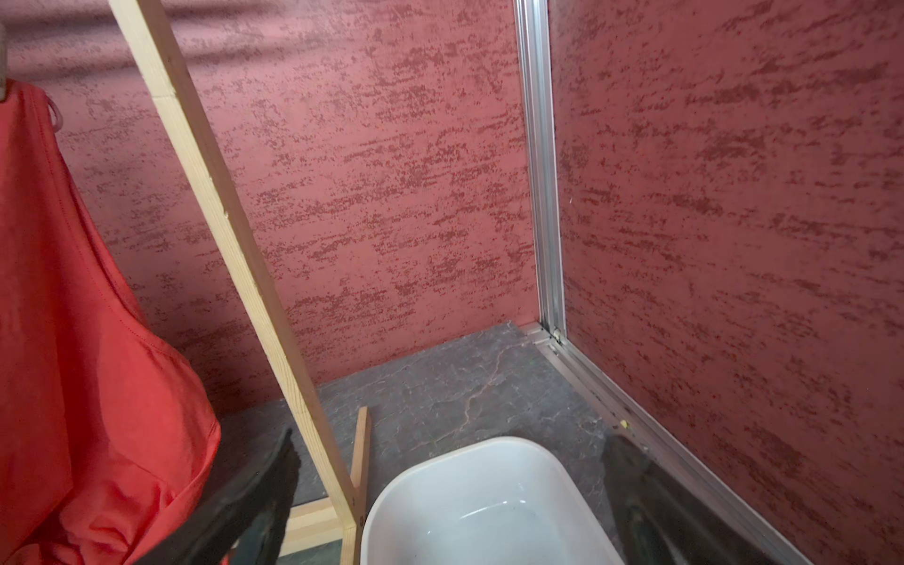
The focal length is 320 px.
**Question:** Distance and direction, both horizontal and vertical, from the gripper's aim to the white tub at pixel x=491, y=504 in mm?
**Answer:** Move 40 millimeters to the right and 218 millimeters down.

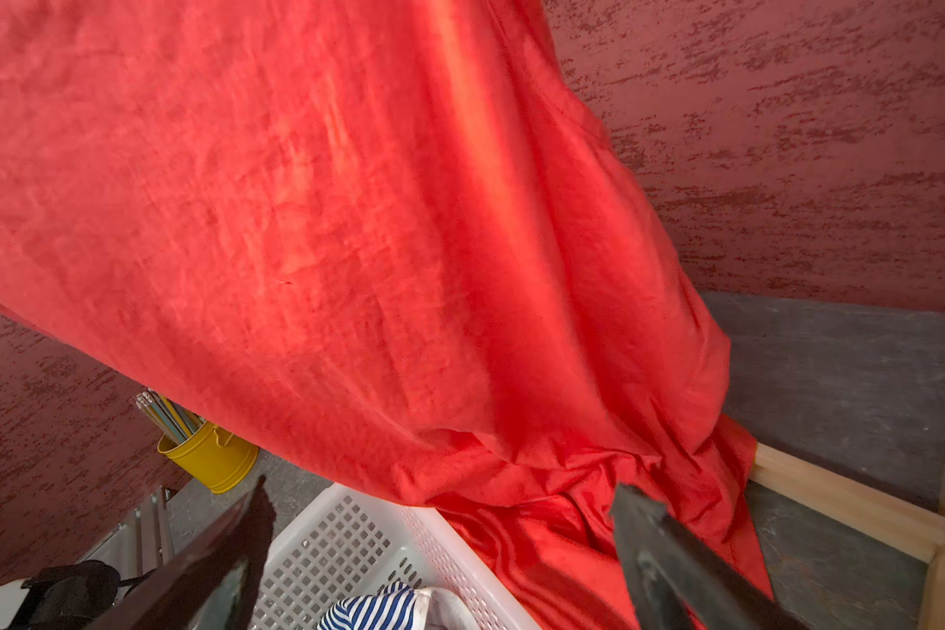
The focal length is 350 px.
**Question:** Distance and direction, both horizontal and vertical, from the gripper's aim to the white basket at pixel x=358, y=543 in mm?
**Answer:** Move 87 millimeters to the left and 290 millimeters down.

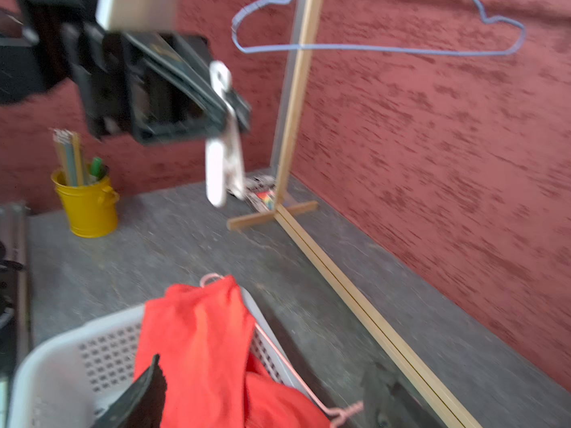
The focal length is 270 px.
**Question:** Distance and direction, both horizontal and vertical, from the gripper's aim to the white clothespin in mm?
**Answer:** Move 25 millimeters to the left and 43 millimeters up.

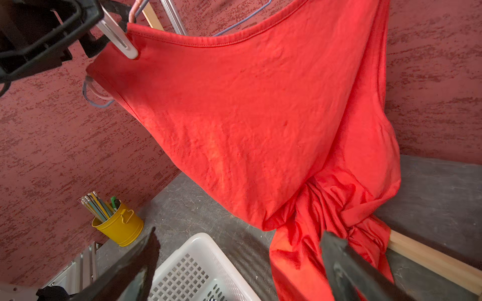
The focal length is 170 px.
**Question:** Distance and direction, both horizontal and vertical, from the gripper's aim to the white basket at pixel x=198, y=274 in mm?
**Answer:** Move 86 millimeters to the left and 297 millimeters down.

